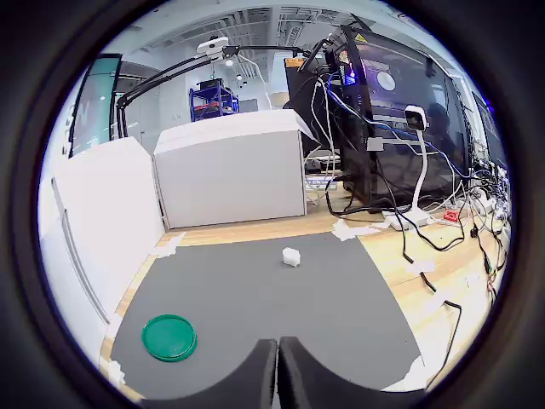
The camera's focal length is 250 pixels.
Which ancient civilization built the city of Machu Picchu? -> Machu Picchu was built by the Inca civilization.
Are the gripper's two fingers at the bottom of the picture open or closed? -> Closed
Give the depth of the surface at (152, 274) relative to the camera. -> The depth is 37.0 cm.
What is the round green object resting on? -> A dark grey mat
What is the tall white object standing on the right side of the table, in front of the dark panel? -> It is a white device with a dark-faced head on a thin stand and a flat base.
Where along the depth axis is the green lid located at (169, 338), counting from the camera? -> Its depth is about 22.3 cm.
How far off is the surface at (220, 243) from whoever took this picture? -> About 47.0 cm from the camera.
